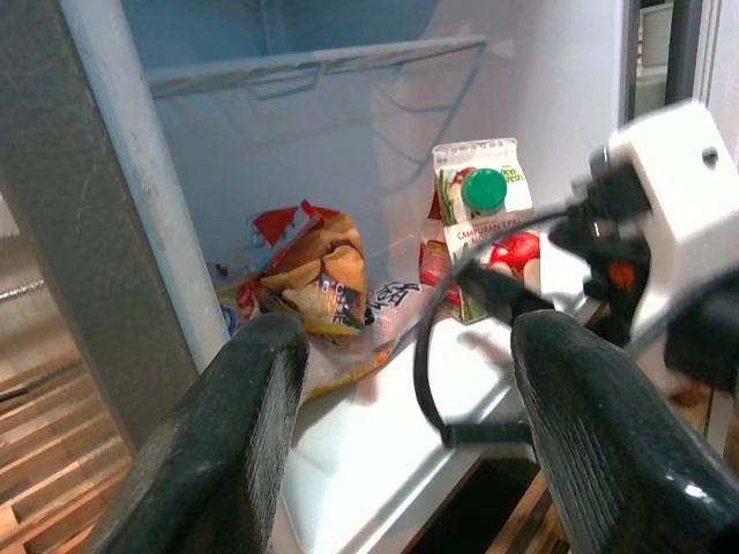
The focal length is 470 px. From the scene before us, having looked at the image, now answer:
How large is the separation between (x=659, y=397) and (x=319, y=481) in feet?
0.625

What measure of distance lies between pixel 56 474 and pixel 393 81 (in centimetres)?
42.5

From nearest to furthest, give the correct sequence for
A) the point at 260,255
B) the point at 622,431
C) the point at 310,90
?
1. the point at 622,431
2. the point at 260,255
3. the point at 310,90

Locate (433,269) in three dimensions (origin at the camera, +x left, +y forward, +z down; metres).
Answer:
(-0.044, 0.355, -0.006)

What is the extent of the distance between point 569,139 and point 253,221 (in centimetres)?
27.5

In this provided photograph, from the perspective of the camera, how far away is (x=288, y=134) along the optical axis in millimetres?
390

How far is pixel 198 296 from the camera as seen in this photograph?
12.1cm

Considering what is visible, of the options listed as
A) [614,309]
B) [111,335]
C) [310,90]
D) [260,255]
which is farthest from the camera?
[310,90]

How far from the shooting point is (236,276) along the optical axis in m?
0.274

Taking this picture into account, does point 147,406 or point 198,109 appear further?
point 198,109

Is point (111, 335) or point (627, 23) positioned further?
point (627, 23)

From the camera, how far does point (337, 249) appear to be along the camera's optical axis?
25.7 cm

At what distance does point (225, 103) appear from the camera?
34.8cm

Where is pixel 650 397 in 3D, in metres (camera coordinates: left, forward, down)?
(-0.038, 0.064, 0.016)

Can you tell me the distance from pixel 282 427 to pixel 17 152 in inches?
2.89

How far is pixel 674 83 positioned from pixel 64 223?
39.7 cm

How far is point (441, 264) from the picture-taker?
0.345m

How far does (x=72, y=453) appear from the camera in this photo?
1.062 feet

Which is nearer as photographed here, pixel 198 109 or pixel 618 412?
pixel 618 412

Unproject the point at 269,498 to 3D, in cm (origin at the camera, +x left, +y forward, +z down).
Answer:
(1.7, 7.5, 3.5)

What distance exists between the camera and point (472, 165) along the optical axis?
326 mm

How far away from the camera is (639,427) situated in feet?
0.198

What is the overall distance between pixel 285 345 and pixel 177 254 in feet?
0.150
